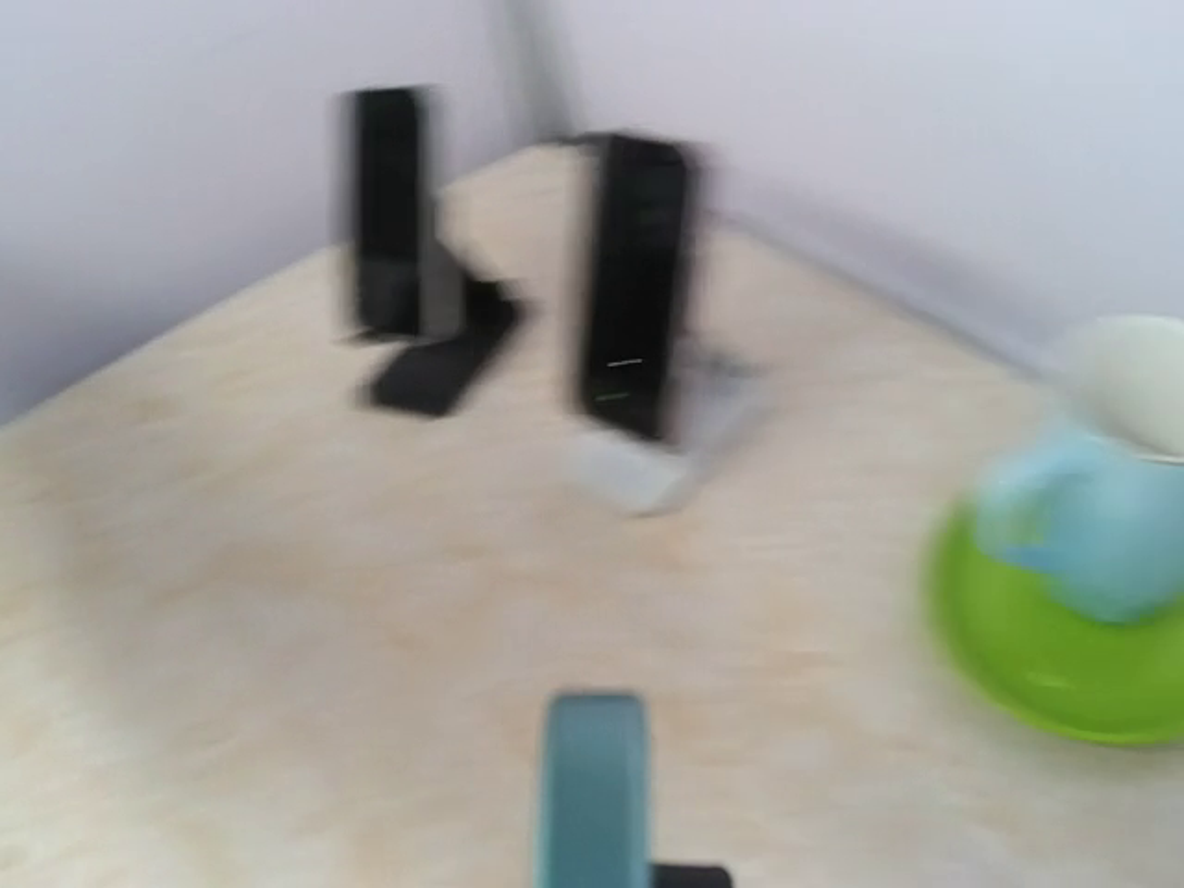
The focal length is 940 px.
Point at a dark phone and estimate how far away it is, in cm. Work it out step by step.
Position in the image: (635, 300)
Edges: (623, 430), (649, 141)
Size in pixels = √((649 - 623)² + (430 - 141)²) = 290 px
True size ≈ 14.0 cm
Depth = focal length · true size / size in pixels = 940 · 14.0 / 290 = 45.4 cm
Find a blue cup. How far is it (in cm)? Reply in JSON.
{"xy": [1083, 509], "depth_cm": 32.4}
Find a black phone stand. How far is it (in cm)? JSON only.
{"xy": [430, 378], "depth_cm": 57.8}
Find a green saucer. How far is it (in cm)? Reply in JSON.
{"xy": [1083, 679], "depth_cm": 35.2}
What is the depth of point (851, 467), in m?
0.470
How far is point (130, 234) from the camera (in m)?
0.696
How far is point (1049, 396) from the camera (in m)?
0.478
